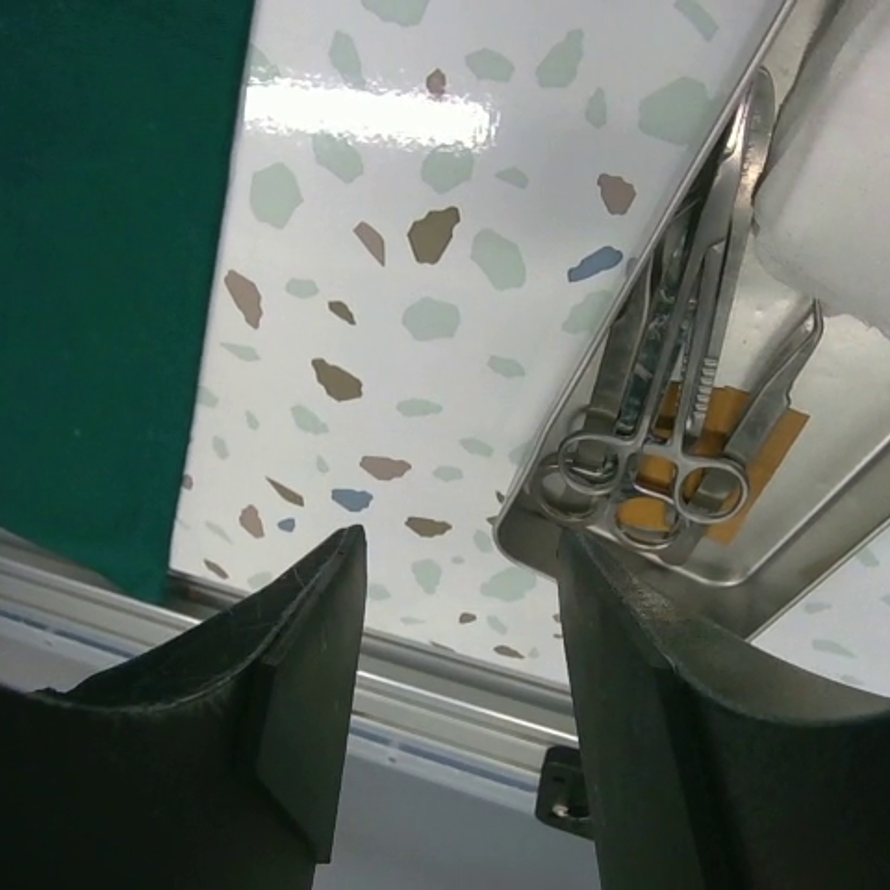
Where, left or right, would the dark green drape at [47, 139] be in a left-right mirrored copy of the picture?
right
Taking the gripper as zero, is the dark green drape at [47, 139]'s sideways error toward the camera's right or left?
left
